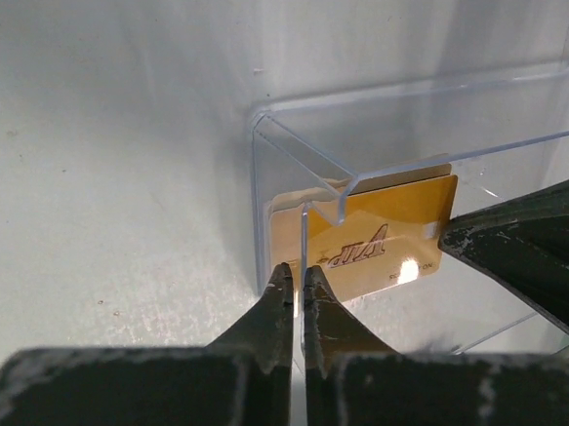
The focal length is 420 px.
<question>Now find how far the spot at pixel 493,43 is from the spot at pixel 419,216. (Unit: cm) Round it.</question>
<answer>9 cm.</answer>
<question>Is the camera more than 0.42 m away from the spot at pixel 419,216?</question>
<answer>No.</answer>
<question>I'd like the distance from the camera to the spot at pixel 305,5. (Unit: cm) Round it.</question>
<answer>14 cm.</answer>
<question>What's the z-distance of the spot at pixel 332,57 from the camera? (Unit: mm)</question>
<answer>153 mm.</answer>
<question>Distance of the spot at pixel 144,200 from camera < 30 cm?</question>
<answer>Yes.</answer>
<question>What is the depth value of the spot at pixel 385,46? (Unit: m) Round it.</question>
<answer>0.16 m.</answer>
